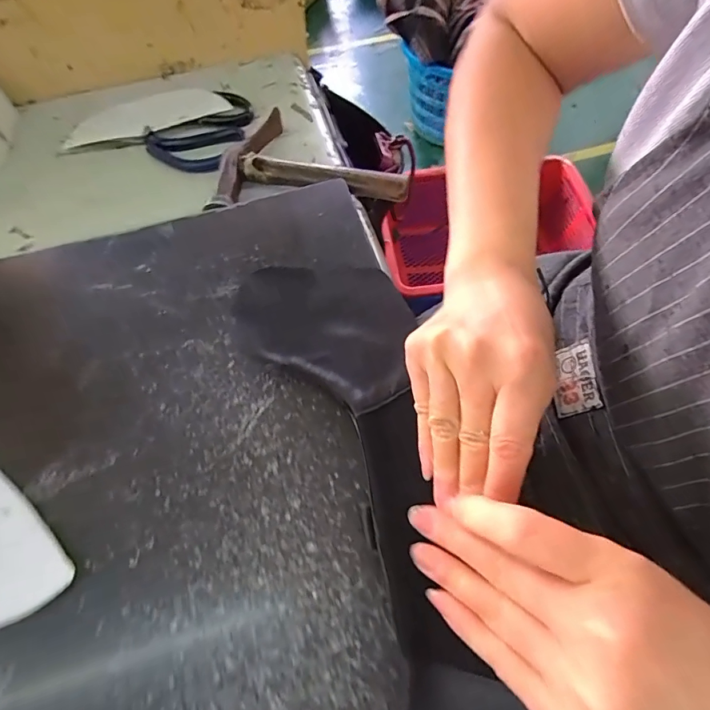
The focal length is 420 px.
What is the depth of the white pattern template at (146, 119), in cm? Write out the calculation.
Edge pixels: (61, 147), (227, 100)
Physical size ≈ 17.9 cm
Size in pixels = √((227 - 61)² + (147 - 100)²) = 173 px
Distance from the camera = focal length · physical size / size in pixels = 420 · 17.9 / 173 = 43.5 cm
